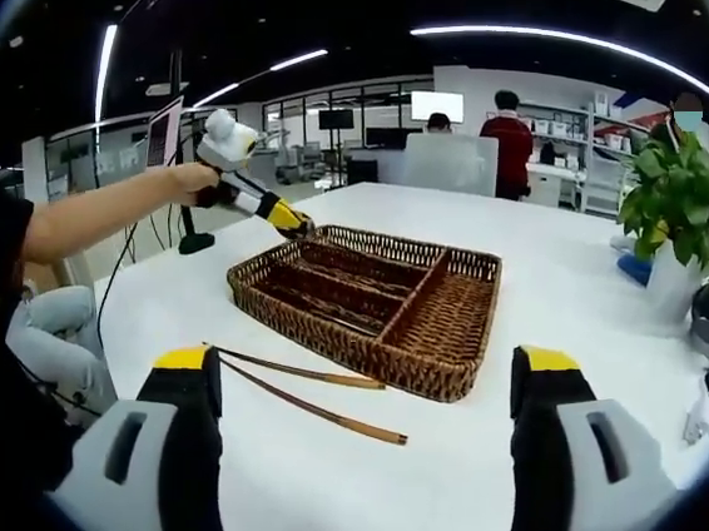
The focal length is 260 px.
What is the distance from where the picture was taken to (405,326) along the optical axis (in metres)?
0.31

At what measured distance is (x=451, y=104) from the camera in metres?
2.44

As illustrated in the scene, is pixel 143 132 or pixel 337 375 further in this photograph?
pixel 143 132

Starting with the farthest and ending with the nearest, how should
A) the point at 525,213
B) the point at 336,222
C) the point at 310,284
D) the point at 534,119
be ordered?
the point at 534,119 → the point at 525,213 → the point at 336,222 → the point at 310,284

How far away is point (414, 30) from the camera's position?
2.56m

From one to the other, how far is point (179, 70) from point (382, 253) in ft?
2.81

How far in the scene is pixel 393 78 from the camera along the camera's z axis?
427.1cm

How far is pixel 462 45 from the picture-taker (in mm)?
2973

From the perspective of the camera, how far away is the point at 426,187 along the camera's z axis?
1151 millimetres

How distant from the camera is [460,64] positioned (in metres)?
3.61

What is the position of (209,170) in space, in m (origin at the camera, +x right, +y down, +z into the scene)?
(-0.196, -0.123, 0.303)

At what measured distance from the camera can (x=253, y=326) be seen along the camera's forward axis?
340 mm

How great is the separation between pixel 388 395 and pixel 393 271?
0.663 ft

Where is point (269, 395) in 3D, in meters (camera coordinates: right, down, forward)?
(-0.085, 0.133, 0.238)

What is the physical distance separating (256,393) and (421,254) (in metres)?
0.34

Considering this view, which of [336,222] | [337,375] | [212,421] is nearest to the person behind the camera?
[212,421]

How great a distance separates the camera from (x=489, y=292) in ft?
1.24

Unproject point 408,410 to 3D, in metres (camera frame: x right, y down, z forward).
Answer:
(0.050, 0.138, 0.222)

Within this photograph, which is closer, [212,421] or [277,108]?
[212,421]

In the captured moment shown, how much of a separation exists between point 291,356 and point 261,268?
185 millimetres

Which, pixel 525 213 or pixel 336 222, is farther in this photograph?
pixel 525 213

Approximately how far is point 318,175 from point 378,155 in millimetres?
1417

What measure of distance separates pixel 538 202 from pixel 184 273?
2867 mm
